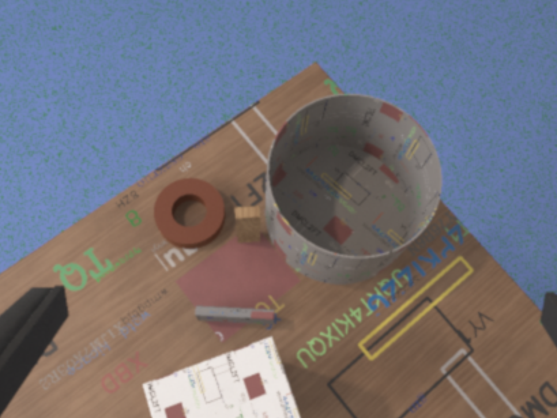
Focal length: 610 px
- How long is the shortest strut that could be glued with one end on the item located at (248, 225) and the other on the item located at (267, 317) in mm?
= 66
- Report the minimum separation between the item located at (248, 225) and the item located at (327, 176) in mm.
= 8
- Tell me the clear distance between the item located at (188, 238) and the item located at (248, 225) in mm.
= 15
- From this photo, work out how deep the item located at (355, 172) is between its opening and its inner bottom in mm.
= 103
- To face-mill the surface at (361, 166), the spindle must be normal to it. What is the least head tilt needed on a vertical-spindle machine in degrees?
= 0
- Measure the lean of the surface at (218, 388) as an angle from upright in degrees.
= 90
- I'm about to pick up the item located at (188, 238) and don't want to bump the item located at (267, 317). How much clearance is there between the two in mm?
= 59
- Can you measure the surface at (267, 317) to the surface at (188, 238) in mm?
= 103
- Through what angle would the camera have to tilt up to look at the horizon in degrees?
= 71
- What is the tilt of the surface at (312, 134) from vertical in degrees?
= 0
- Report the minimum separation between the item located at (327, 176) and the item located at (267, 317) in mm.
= 47
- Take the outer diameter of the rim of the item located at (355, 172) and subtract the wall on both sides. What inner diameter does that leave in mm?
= 141
